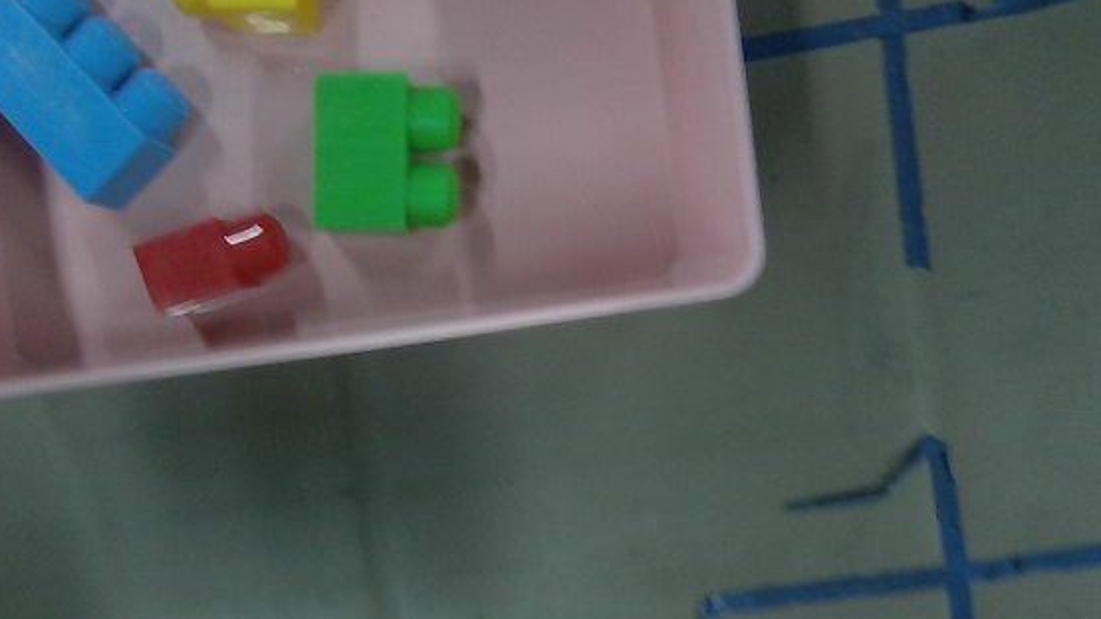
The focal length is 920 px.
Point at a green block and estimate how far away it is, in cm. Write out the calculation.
Pixel: (375, 120)
Edges: (386, 232), (389, 77)
Span in the image = sqrt((389 - 386)**2 + (232 - 77)**2) = 155 px
Physical span ~ 6.2 cm
Depth = focal length * physical span / span in the image = 920 * 6.2 / 155 = 36.8 cm
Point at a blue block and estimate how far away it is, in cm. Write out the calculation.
Pixel: (62, 74)
Edges: (18, 131), (122, 33)
Span in the image = sqrt((122 - 18)**2 + (131 - 33)**2) = 143 px
Physical span ~ 5.9 cm
Depth = focal length * physical span / span in the image = 920 * 5.9 / 143 = 38.0 cm
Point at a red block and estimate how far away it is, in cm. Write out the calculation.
Pixel: (213, 258)
Edges: (147, 284), (284, 236)
Span in the image = sqrt((284 - 147)**2 + (284 - 236)**2) = 145 px
Physical span ~ 6.0 cm
Depth = focal length * physical span / span in the image = 920 * 6.0 / 145 = 38.1 cm
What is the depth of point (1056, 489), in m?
0.391
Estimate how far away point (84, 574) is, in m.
0.426
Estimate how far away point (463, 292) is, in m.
0.402
